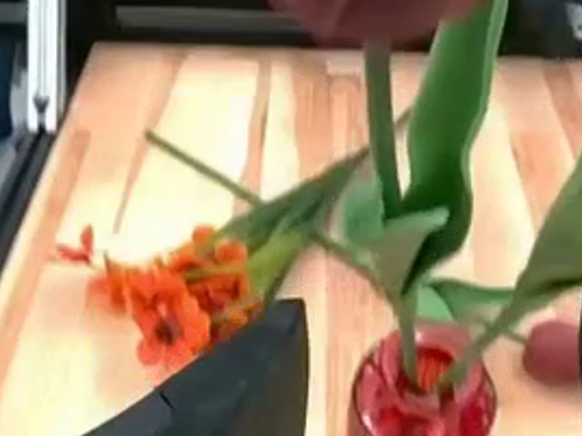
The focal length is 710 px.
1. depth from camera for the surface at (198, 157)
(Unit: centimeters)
Approx. 48.8 centimeters
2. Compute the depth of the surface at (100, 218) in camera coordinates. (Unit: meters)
Approx. 0.453 meters
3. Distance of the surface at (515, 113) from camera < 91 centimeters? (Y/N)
Y
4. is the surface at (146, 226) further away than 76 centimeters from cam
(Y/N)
N
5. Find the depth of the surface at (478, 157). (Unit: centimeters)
Approx. 48.5 centimeters
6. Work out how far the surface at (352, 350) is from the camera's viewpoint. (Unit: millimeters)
Approx. 380 millimeters
